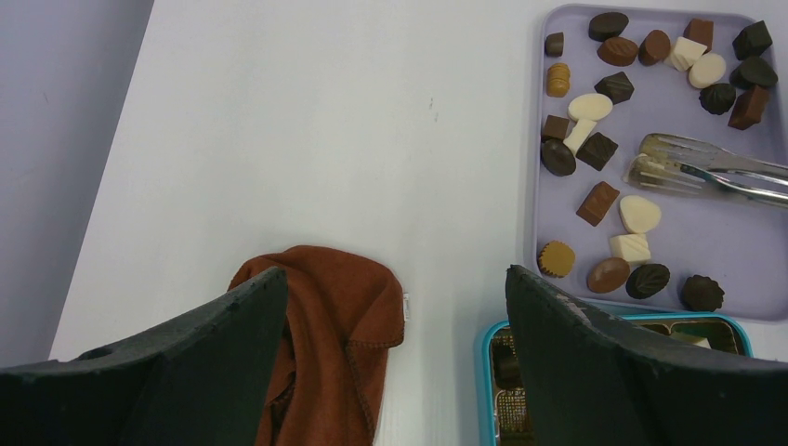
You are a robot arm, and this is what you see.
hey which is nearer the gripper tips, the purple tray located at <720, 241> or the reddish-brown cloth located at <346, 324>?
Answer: The reddish-brown cloth
